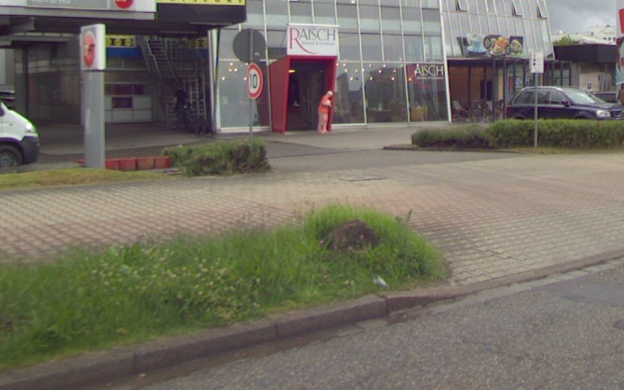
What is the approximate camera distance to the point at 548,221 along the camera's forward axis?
30.2ft

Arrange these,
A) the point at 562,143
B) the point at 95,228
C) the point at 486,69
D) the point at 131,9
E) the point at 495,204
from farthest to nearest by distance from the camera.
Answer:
the point at 486,69 → the point at 131,9 → the point at 562,143 → the point at 495,204 → the point at 95,228

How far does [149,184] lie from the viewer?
36.3 feet

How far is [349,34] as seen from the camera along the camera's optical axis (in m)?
36.1

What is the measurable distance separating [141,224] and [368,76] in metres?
25.6

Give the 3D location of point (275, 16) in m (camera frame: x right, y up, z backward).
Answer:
(-1.54, 7.30, -31.18)

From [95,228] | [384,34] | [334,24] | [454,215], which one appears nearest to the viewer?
[95,228]

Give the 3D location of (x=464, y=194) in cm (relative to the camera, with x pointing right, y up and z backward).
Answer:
(225, 1, -1096)

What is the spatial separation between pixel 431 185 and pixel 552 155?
22.2ft

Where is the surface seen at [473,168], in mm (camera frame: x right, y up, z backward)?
(3114, 494, -14290)

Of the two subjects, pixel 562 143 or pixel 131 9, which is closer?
pixel 562 143

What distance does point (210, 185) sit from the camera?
1111 centimetres

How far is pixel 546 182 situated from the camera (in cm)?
1251

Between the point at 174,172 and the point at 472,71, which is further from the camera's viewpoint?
the point at 472,71

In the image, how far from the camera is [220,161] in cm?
1257

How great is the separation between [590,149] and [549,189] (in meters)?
8.47

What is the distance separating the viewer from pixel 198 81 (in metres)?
35.2

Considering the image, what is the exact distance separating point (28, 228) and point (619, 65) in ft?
73.5

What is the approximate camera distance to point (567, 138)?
63.9 ft

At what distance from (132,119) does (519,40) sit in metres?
22.3

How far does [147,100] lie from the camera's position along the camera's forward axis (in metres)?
39.1

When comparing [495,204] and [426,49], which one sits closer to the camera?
[495,204]

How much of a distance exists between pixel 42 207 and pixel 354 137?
1885cm
